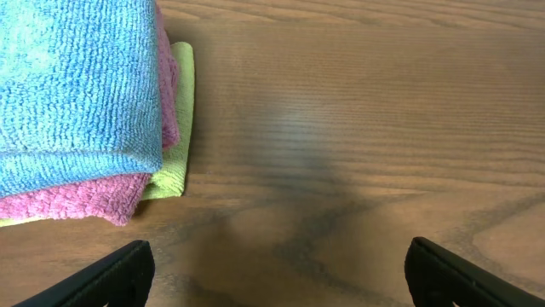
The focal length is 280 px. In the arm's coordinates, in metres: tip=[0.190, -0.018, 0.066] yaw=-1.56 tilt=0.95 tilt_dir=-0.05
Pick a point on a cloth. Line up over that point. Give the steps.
Cloth: pixel (80, 112)
Going straight down, the gripper lands at: (260, 273)
Error right in the picture ≈ -0.074 m
Error up in the picture ≈ 0.048 m
Picture right, in the arm's axes = (cos(yaw), sin(yaw)) = (cos(-1.56), sin(-1.56)) = (0.011, -1.000)
Picture up, in the arm's axes = (-sin(yaw), cos(yaw)) = (1.000, 0.011)
Move = error right × picture right + error up × picture up = -0.074 × (0.011, -1.000) + 0.048 × (1.000, 0.011) = (0.047, 0.075) m
New position = tip + move = (0.190, -0.018) + (0.047, 0.075) = (0.237, 0.057) m
Distance to move = √(0.047² + 0.075²) = 0.089 m
Lined up already (within 0.02 m)? 0.089 ≥ 0.02, so no
